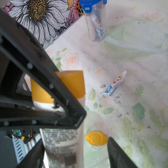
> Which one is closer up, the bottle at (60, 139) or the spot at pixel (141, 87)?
bottle at (60, 139)
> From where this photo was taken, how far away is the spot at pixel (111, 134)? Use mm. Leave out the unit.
263
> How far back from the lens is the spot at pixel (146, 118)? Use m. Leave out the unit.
0.261
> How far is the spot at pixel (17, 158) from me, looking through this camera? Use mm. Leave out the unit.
291
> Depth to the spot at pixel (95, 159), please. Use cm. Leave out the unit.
24.9
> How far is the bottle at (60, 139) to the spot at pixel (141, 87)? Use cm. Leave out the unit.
29.4
